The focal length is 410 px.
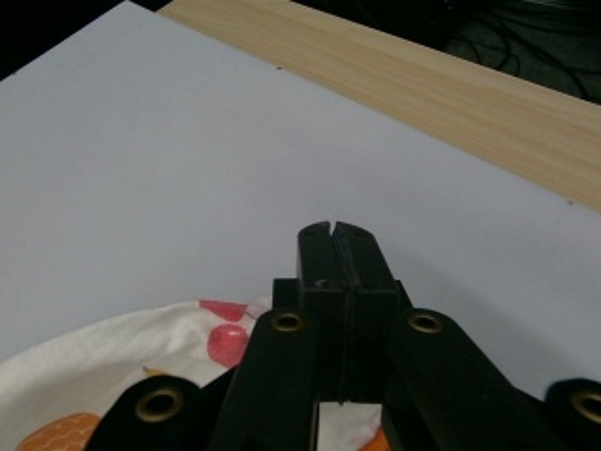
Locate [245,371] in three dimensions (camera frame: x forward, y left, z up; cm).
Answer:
(6.1, 0.8, -2.2)

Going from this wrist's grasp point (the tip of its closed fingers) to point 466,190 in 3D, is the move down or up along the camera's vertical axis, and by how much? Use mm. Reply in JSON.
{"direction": "up", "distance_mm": 25}

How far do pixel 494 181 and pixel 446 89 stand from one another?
10.4 cm

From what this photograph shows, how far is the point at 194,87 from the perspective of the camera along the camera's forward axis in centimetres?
29.5

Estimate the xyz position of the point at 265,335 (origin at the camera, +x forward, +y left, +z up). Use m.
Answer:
(0.069, 0.006, -0.019)

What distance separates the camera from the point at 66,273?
8.75 inches

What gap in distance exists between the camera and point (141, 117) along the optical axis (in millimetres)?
286

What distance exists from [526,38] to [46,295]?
58.08 inches

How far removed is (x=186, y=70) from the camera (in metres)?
0.307

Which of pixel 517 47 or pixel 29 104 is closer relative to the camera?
pixel 29 104

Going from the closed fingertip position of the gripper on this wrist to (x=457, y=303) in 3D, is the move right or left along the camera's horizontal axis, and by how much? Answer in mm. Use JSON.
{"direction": "right", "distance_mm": 63}

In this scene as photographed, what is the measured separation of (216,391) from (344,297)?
0.030 metres

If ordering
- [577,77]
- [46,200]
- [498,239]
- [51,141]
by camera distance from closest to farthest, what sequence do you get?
[498,239] → [46,200] → [51,141] → [577,77]

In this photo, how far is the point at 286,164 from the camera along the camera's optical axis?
0.242 metres

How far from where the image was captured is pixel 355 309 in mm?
79

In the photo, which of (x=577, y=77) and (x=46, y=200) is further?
(x=577, y=77)

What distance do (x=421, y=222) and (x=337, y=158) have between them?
0.063m

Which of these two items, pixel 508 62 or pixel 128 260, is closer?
pixel 128 260

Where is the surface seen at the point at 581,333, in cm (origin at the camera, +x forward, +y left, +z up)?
(16.8, -11.4, -4.4)

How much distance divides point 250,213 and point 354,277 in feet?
0.489

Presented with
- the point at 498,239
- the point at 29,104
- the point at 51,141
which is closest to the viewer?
the point at 498,239

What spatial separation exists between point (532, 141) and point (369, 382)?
0.749 feet

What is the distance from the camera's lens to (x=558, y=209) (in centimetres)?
20.0

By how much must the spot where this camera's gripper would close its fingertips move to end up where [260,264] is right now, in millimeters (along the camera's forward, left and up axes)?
(95, 27, -13)

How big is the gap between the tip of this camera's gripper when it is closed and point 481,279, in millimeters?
108

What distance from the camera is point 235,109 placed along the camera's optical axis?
0.901 ft

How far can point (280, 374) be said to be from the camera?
61 mm
